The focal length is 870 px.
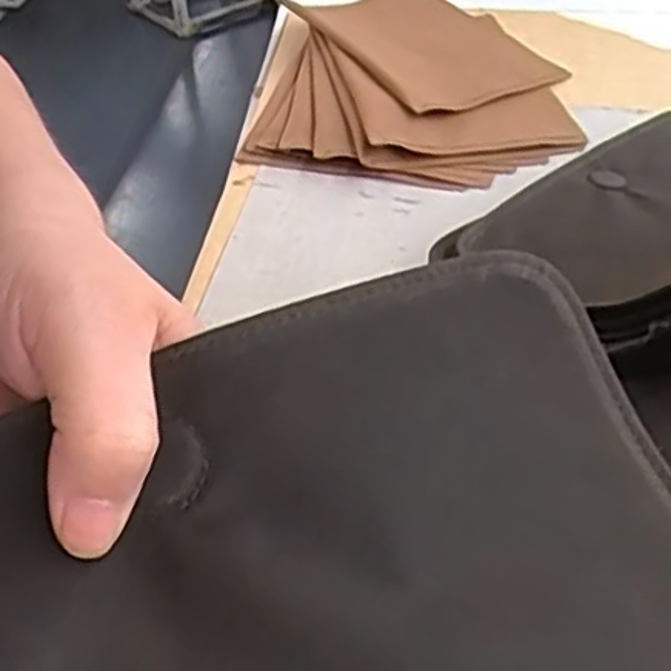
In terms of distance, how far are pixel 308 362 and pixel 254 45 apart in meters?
2.229

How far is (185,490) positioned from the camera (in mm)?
190

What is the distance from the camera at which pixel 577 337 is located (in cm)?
22.0

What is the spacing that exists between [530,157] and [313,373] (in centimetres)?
37.7

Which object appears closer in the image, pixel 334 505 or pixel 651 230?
pixel 334 505

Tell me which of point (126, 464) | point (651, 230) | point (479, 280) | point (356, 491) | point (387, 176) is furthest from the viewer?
point (387, 176)

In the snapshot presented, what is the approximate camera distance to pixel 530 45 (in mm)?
644

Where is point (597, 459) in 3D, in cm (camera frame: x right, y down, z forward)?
(6.4, 3.0, 21.1)

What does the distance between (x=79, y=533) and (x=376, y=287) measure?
3.46 inches

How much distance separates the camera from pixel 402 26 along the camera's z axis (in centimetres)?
64.9

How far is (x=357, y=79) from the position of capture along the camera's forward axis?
21.95 inches

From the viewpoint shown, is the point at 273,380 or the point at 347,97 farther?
the point at 347,97

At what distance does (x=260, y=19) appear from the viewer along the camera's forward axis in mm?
2274

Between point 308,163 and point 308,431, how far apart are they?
35.4cm

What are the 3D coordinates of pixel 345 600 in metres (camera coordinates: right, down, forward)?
(0.002, 0.057, 0.185)

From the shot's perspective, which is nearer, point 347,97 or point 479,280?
point 479,280

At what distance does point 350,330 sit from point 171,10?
2.265 meters

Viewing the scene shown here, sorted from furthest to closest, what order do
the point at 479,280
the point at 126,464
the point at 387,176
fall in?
the point at 387,176, the point at 479,280, the point at 126,464

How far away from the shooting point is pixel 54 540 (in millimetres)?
183

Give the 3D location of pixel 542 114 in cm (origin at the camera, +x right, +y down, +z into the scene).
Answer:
(13.4, -14.3, 56.7)

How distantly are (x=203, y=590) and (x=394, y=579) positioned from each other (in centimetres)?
4.1

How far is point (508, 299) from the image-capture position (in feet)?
0.721

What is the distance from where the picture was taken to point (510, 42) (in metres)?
0.647
